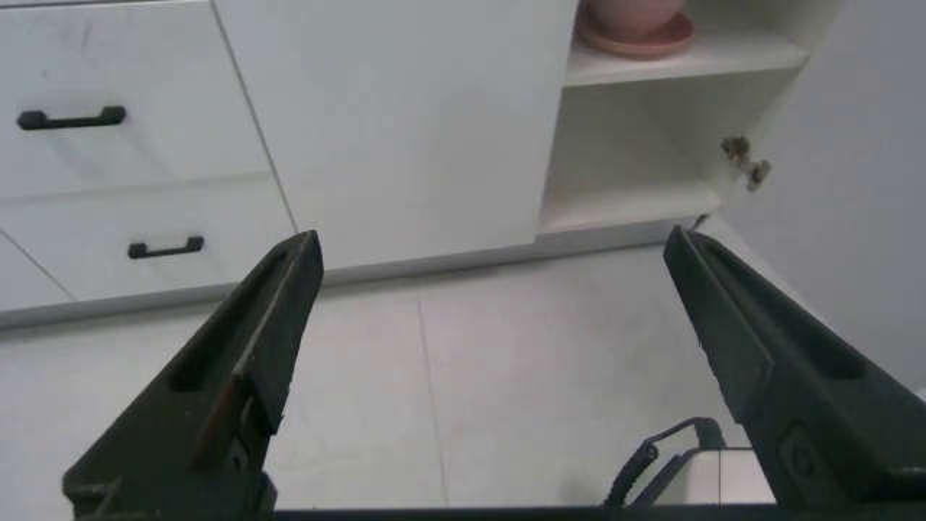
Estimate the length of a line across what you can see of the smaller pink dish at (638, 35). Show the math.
True span ~ 15.2 cm
Edges: (582, 34), (690, 36)
Span in the image = sqrt((690 - 582)**2 + (36 - 34)**2) = 108 px
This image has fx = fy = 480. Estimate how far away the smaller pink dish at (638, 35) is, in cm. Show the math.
Depth = focal length * true span / span in the image = 480 * 15.2 / 108 = 67.6 cm
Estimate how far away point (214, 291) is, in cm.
86.7
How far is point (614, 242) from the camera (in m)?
0.993
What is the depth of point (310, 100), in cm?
57.2
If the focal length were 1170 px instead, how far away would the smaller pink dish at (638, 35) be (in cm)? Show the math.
Depth = focal length * true span / span in the image = 1170 * 15.2 / 108 = 164.7 cm
